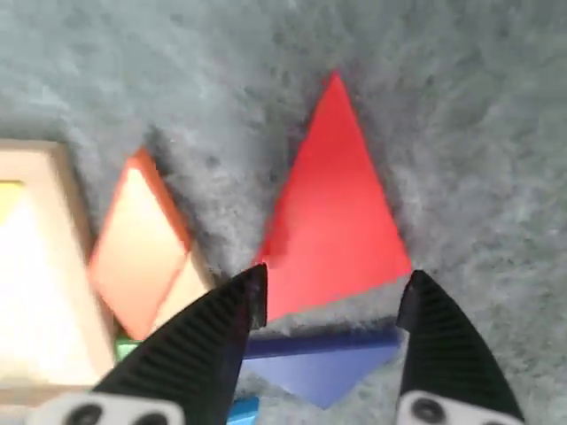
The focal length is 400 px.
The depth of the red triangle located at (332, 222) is 12.3cm.
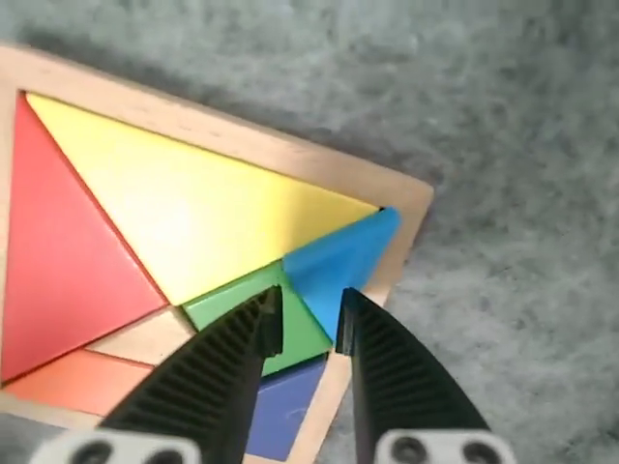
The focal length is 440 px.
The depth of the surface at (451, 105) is 11.9cm.
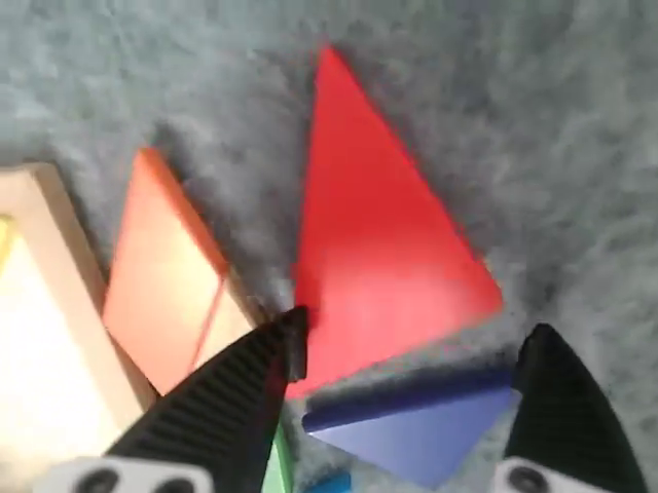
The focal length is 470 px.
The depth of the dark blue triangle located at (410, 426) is 13.3cm.
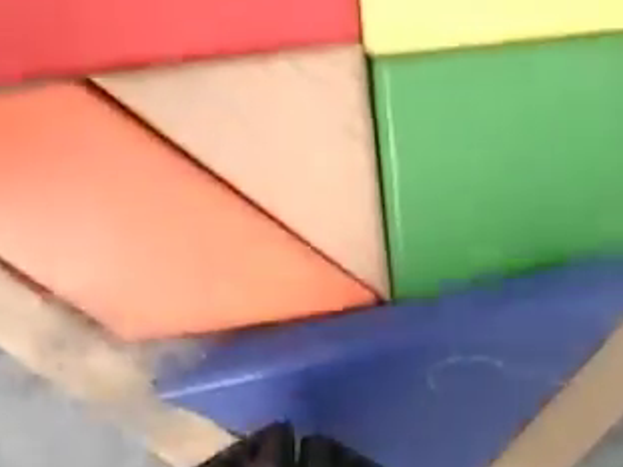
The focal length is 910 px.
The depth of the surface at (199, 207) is 12.0cm.
